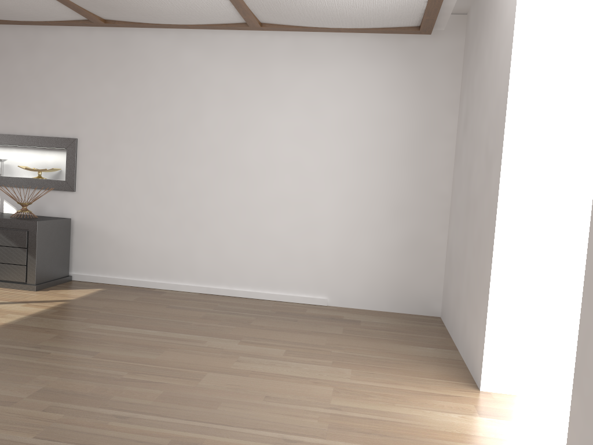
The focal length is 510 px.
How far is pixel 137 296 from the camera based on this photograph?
4511mm

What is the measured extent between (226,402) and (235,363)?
56cm

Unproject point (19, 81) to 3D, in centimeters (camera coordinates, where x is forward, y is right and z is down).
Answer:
(497, -268, -136)

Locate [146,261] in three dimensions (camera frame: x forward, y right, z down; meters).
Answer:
(4.89, -1.42, 0.37)

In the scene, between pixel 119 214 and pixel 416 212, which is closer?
pixel 416 212

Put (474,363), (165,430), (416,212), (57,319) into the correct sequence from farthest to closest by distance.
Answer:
1. (416,212)
2. (57,319)
3. (474,363)
4. (165,430)

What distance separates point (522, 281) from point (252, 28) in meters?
2.98

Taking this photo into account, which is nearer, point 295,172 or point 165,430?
point 165,430

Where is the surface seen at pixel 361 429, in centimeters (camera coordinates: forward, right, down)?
(227, 29, 92)

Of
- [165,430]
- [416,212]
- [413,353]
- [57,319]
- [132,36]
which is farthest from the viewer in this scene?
[132,36]

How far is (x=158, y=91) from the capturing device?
477 centimetres

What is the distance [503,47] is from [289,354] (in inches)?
87.0

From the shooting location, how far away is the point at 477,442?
2220 mm

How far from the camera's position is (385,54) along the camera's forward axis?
14.6 feet

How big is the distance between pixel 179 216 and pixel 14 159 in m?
1.97

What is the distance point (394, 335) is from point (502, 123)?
5.78ft

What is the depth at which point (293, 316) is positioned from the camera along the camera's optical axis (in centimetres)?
419

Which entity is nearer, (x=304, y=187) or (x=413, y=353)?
(x=413, y=353)

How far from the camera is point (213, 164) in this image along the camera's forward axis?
4.73 meters

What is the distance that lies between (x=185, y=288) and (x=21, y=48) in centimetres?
281

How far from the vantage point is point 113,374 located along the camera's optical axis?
271 cm

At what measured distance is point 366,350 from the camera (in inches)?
134

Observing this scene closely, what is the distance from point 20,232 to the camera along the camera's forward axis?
14.6ft
